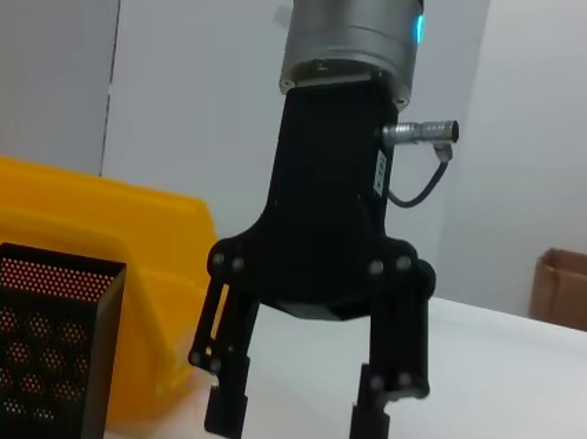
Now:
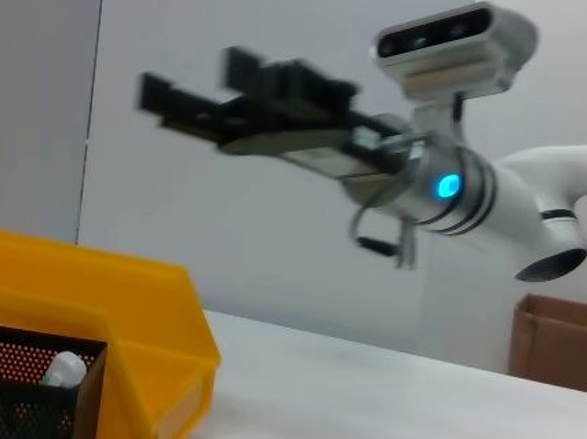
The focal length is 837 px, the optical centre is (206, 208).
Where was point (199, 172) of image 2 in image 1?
[221, 113]
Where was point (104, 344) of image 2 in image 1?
[123, 265]
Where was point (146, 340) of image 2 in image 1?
[165, 269]
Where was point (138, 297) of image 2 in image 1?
[158, 228]
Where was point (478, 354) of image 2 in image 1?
[499, 306]
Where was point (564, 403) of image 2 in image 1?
[576, 344]
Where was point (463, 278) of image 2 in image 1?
[487, 230]
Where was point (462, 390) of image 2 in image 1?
[475, 328]
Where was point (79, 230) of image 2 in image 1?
[103, 168]
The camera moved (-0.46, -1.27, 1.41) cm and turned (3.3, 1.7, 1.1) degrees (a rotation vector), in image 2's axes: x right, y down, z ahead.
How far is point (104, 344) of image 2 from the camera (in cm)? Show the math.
In image 1: (123, 265)
Lens distortion: small
Corrected for the turn = (123, 265) rotated by (-3.3, -1.7, -1.1) degrees = (99, 316)
Shift in y = 316 - 344 = -28 px
Pixels from centre = 316 - 208 = 108 px
Depth = (focal length * move down - pixels from centre * move ahead) / shift = (837 * (-1.27) - 108 * 1.41) / (-28) = (-1062.99 - 152.28) / (-28) = -1215.27 / (-28) = 43.4 cm
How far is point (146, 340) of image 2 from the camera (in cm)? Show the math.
In image 1: (165, 269)
Lens distortion: small
Corrected for the turn = (165, 269) rotated by (-3.3, -1.7, -1.1) degrees = (141, 319)
Shift in y = 319 - 340 = -21 px
Pixels from centre = 319 - 208 = 111 px
Depth = (focal length * move down - pixels from centre * move ahead) / shift = (837 * (-1.27) - 111 * 1.41) / (-21) = (-1062.99 - 156.51) / (-21) = -1219.5 / (-21) = 58.1 cm
